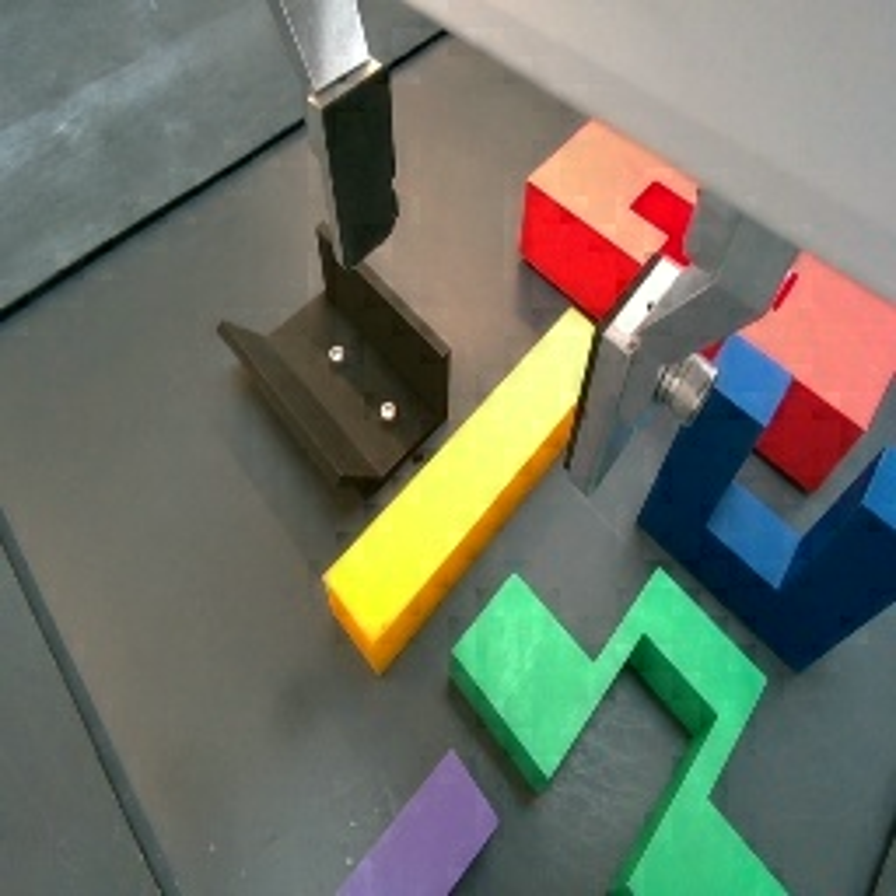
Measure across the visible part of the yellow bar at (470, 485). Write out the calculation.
Real span ~ 5.1 cm
Opposite edges: (434, 452), (506, 518)
Span in the image = sqrt((506 - 434)**2 + (518 - 452)**2) = 98 px
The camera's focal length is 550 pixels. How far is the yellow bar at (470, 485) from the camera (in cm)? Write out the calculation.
Distance from the camera = focal length * real span / span in the image = 550 * 5.1 / 98 = 28.6 cm
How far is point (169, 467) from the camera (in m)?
0.336
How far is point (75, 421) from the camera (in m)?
0.351
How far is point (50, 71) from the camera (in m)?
0.396
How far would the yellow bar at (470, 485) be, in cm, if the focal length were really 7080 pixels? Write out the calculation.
Distance from the camera = focal length * real span / span in the image = 7080 * 5.1 / 98 = 368.4 cm
